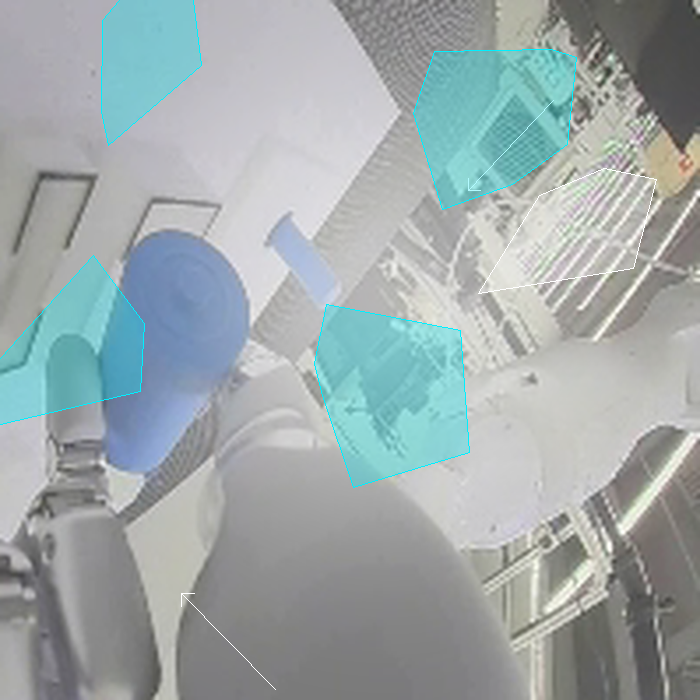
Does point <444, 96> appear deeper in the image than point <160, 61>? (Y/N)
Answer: Y
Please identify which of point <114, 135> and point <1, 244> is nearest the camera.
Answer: point <1, 244>
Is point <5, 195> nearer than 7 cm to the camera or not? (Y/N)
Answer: N
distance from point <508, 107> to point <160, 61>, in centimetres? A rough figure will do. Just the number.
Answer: 247
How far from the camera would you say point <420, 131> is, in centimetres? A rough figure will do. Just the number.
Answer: 42
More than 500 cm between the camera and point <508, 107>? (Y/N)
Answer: N
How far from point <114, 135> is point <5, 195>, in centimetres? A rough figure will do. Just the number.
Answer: 4
